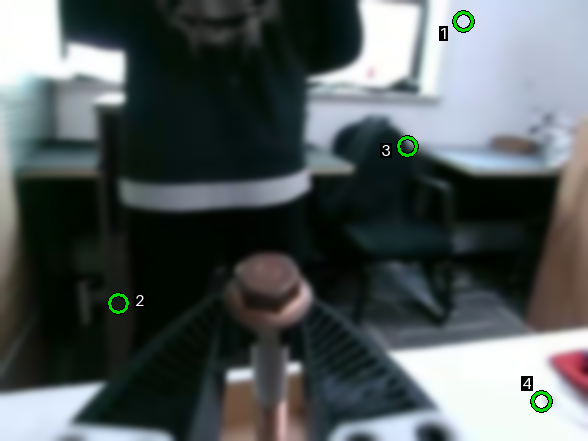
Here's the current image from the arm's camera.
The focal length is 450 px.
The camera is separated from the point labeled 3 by 2.01 meters.
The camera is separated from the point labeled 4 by 0.49 meters.
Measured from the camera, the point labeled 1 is 2.10 meters away.
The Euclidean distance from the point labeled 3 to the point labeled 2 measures 1.42 meters.
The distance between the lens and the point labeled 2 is 1.11 meters.
